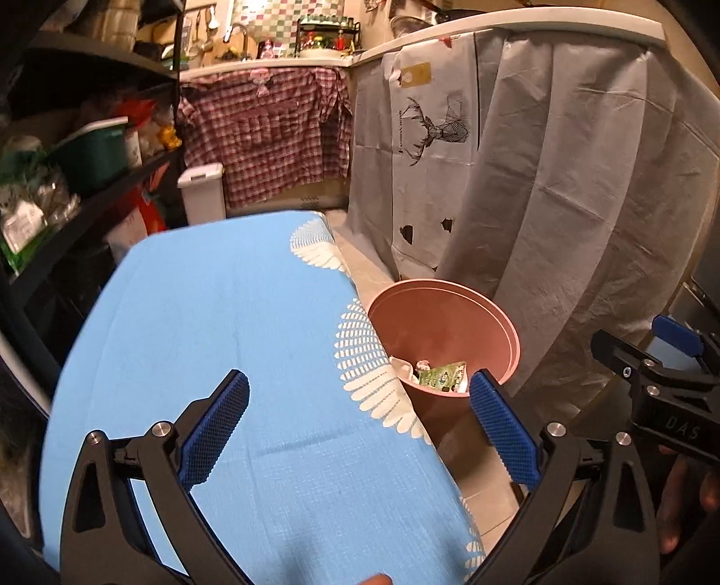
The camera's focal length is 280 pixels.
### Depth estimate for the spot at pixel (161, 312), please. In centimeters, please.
33.1 centimeters

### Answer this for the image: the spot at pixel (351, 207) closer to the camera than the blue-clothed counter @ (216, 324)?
nope

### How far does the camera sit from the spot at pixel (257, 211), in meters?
1.348 meters

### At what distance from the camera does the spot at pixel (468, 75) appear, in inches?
16.0 inches

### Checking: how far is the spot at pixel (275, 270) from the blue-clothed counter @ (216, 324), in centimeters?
14.1 centimeters

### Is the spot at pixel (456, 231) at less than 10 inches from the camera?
nope

